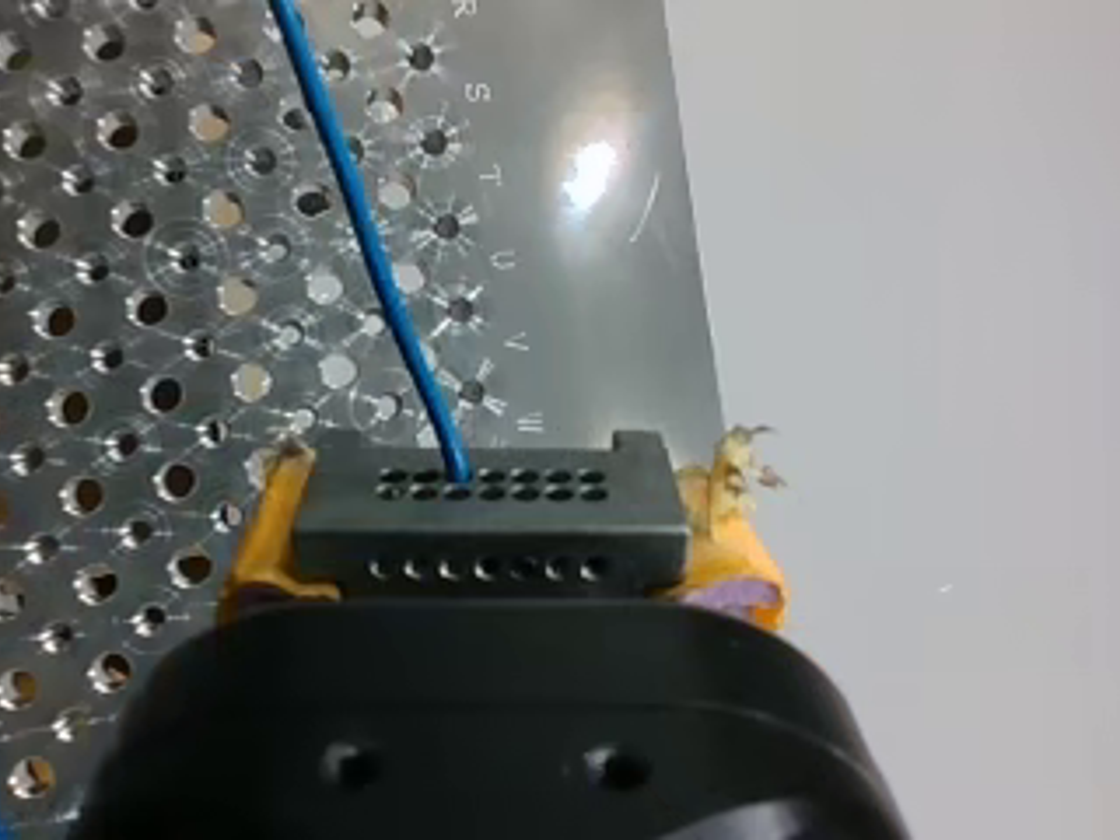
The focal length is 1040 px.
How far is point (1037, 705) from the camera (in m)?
0.28
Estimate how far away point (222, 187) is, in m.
0.24
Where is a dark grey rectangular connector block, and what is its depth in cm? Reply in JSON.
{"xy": [565, 519], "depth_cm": 11.4}
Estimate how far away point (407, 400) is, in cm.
24.8
